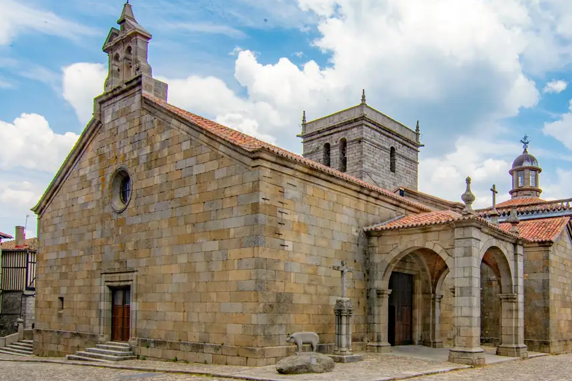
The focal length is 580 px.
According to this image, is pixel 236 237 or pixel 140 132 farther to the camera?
pixel 140 132

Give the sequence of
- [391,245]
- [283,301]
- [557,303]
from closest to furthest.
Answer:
[283,301]
[391,245]
[557,303]

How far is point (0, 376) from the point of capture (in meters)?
13.6

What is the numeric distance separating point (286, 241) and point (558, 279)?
1214cm

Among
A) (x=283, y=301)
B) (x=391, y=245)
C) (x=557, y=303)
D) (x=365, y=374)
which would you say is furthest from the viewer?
(x=557, y=303)

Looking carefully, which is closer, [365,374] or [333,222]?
[365,374]

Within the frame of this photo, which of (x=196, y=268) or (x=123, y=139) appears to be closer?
(x=196, y=268)

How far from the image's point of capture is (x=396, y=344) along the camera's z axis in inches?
765

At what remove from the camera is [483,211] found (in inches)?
1038

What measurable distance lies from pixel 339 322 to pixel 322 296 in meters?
1.34

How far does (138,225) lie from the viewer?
17.2 m

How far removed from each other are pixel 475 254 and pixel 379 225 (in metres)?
3.73

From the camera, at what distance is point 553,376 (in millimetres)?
13010

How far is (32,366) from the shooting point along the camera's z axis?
1617 centimetres

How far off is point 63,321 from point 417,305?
12.2 meters

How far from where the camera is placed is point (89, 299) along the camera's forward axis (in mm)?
18670

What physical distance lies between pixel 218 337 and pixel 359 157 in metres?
18.6

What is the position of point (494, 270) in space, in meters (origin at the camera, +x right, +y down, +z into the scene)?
(6.83, 2.62, 18.57)

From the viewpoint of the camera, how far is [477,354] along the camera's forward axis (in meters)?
14.7

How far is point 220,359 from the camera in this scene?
14067 millimetres

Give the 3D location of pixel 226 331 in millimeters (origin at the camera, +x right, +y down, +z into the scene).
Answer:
(-1431, 3431, 14032)

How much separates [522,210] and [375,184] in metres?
7.99

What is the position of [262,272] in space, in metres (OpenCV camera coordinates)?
(-0.55, 1.96, 13.69)
